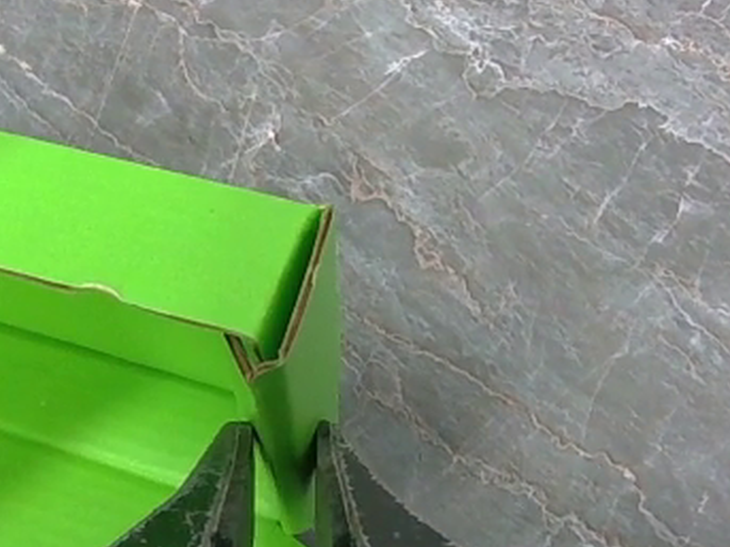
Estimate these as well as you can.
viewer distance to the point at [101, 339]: 7 in
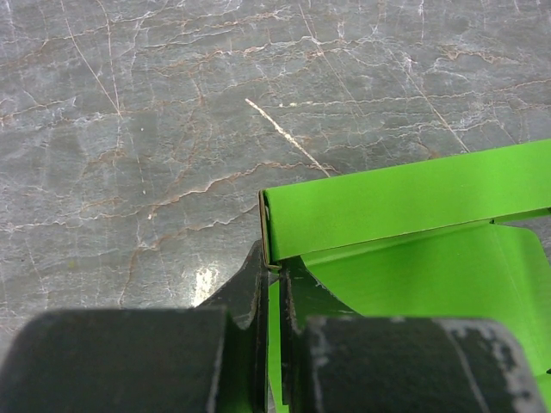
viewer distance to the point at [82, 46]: 8 in
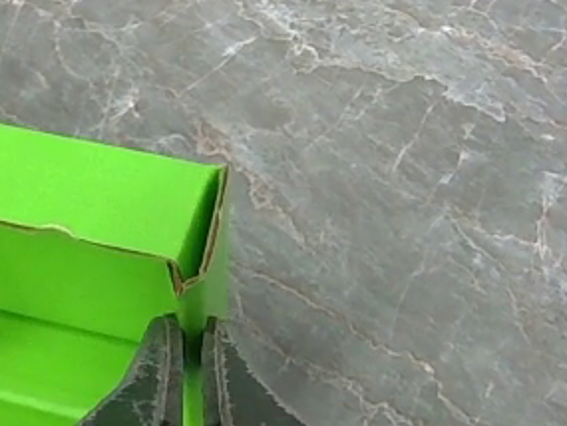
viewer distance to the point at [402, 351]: 8 in
